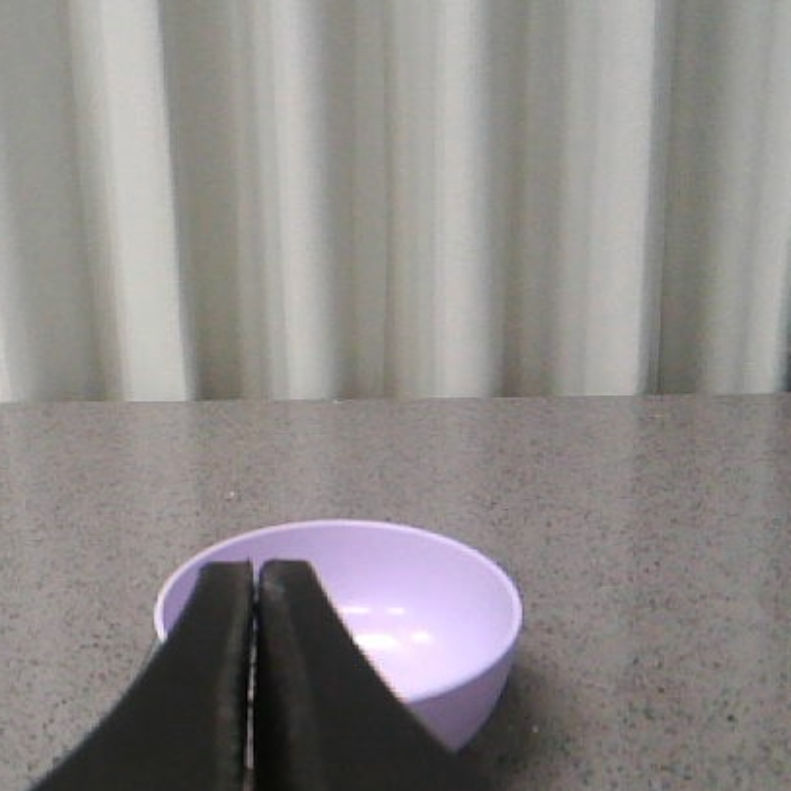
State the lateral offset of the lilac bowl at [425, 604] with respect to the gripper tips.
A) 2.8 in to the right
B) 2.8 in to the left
A)
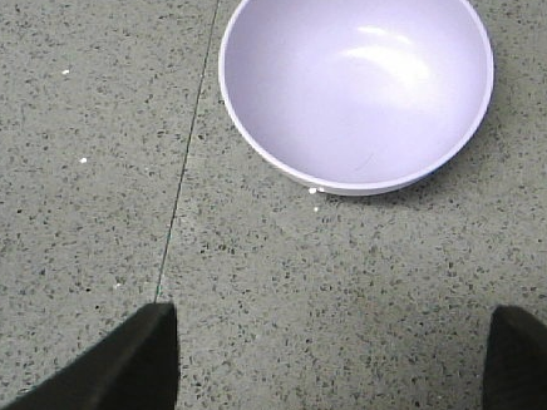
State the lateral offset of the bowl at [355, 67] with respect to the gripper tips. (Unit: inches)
0.5 in to the right
